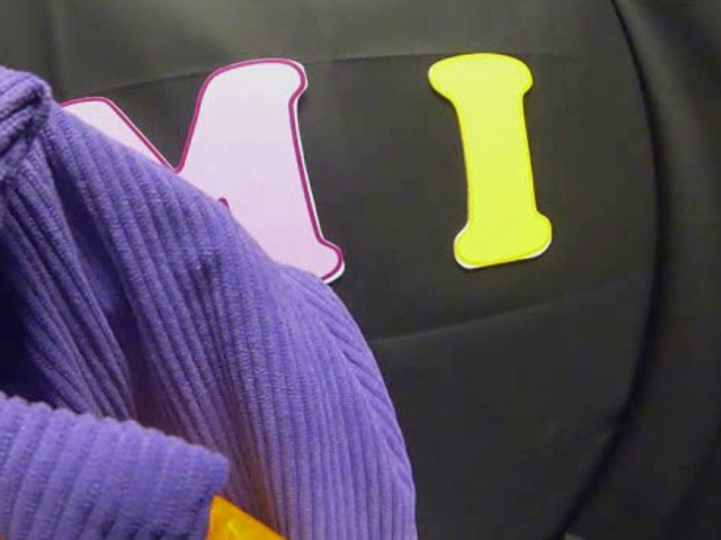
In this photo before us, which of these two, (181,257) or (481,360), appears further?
(481,360)

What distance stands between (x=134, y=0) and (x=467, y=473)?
0.80 m

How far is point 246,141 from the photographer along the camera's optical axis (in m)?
0.51

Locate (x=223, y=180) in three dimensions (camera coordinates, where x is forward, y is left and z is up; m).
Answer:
(0.505, 0.142, 0.107)

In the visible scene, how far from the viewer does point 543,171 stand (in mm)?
598

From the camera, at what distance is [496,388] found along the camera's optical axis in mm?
621

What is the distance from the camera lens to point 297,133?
1.702ft

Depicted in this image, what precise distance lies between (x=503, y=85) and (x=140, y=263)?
60.2 cm

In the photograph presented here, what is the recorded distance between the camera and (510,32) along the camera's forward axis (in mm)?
584

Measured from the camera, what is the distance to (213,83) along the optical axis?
1.616ft

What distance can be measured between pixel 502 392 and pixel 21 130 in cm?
65.0

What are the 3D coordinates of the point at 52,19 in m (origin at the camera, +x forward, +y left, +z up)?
(0.443, 0.332, 0.350)

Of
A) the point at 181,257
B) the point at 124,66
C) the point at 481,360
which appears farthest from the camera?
the point at 481,360

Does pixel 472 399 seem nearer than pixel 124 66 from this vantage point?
No

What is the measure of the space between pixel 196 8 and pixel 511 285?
20.52 inches

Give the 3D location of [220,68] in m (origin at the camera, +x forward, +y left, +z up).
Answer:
(0.498, 0.138, 0.253)

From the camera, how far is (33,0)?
432 mm

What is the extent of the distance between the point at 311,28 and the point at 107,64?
244 millimetres

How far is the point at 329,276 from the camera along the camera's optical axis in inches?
21.59

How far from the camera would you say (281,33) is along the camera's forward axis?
513 millimetres

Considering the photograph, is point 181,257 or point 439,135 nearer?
point 181,257

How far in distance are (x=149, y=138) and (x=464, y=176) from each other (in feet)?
1.19

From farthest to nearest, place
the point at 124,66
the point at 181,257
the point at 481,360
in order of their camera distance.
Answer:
the point at 481,360 → the point at 124,66 → the point at 181,257
